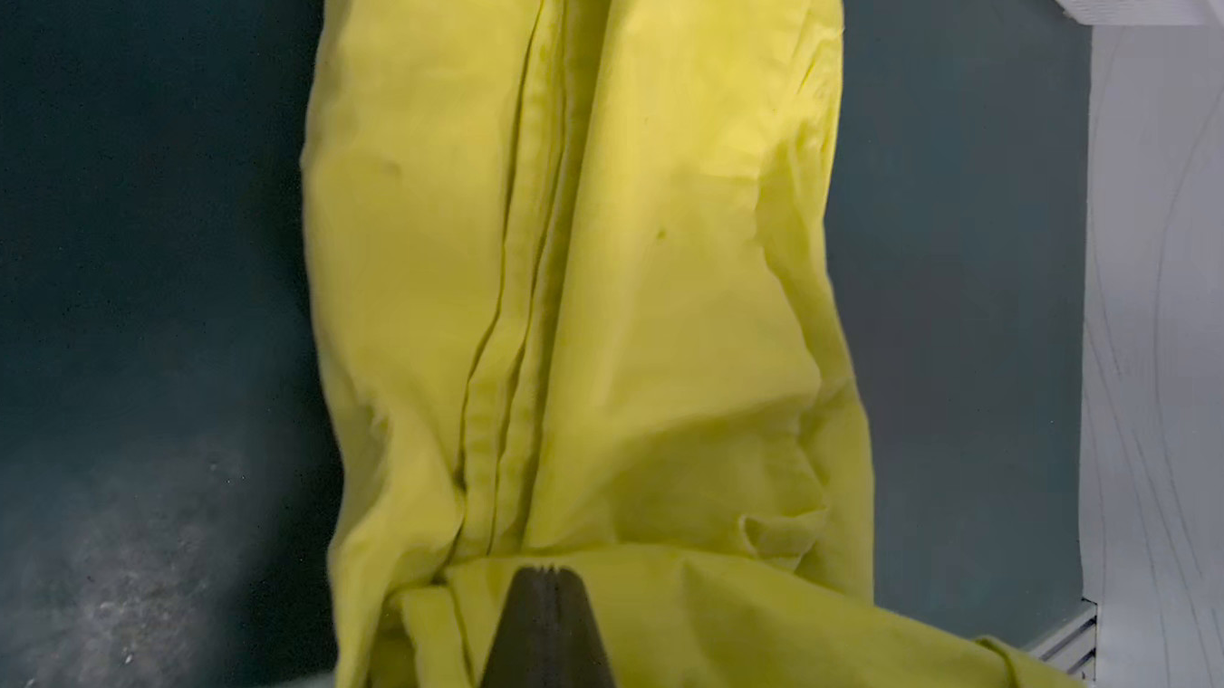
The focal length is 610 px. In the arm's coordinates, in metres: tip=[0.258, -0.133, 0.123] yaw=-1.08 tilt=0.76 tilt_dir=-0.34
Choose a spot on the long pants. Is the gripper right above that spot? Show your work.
Long pants: at (579, 212)
Spot straight below the gripper: (386, 487)
Gap right in the image ≈ 0.058 m
Gap up in the image ≈ 0.069 m
Image right, in the arm's axes = (cos(yaw), sin(yaw)) = (cos(-1.08), sin(-1.08)) = (0.471, -0.882)
Image up, in the arm's axes = (-sin(yaw), cos(yaw)) = (0.882, 0.471)
Move = gap right * image right + gap up * image up = 0.058 * (0.471, -0.882) + 0.069 * (0.882, 0.471) = (0.088, -0.019) m
Target = tip + move = (0.258, -0.133) + (0.088, -0.019) = (0.346, -0.152) m
Length of the move = sqrt(0.088^2 + (-0.019)^2) = 0.090 m
Lined up (within 0.02 m)? 0.090 >= 0.02, so no
